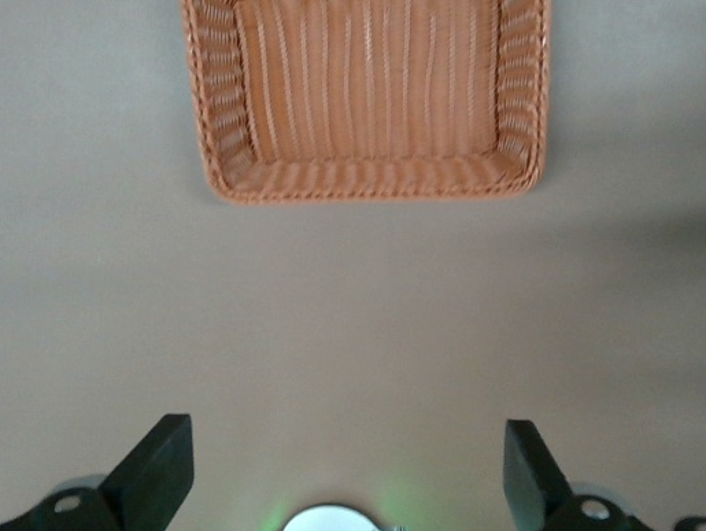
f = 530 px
Query: What is the distance between the camera and the spot at pixel (335,401), in centimetres? A rough figure will do. Just the number.
Result: 69
Query: How far back from the lens is the spot at pixel (244,40), in centimetres? A rough figure will do. Just the number.
Result: 56
Query: how far away is the spot at pixel (139,312) from the camera in this shot
(in centimetres) A rough figure will do. Just the number.
Result: 67
Query: Which of the two, the spot at pixel (254,497) or the spot at pixel (406,184), is further from the camera?
Result: spot at pixel (254,497)
Query: So how far away from us is the spot at pixel (39,299) in this picture, in centimetres? A rough figure will do. Just the number.
Result: 68
Query: In this photo, does the spot at pixel (586,15) lie less than 110 cm from the point the shot was taken from? (Y/N)
Result: Y
